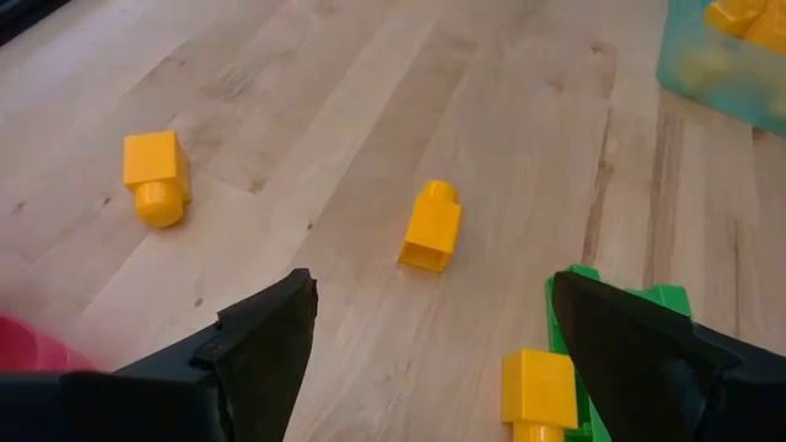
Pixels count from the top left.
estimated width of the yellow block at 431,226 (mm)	33
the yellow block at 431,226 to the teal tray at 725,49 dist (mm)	346
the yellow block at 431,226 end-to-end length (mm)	64
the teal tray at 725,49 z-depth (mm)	368
